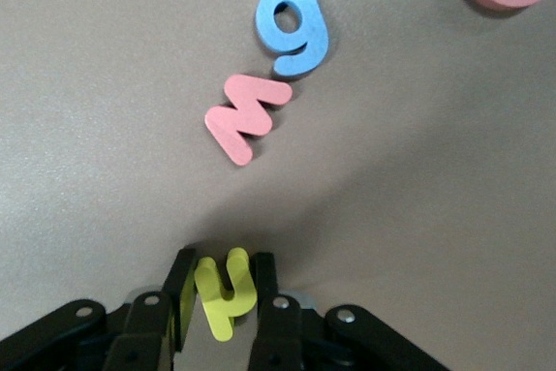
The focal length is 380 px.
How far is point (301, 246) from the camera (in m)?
0.16
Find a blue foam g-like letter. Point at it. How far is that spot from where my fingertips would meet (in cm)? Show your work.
Where the fingertips would meet: at (225, 284), depth ≈ 16.4 cm
Blue foam g-like letter: at (309, 39), depth ≈ 13.8 cm
Ahead = object depth - fingertip depth = 13.8 - 16.4 = -2.6 cm
Right of the fingertips ≈ 3.3 cm
Down from the fingertips ≈ -10.0 cm
Total distance = sqrt(ahead^2 + right^2 + down^2) = sqrt((-2.6)^2 + 3.3^2 + (-10.0)^2) = 10.8 cm
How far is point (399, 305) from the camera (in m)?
0.16
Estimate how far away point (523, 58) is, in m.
0.14
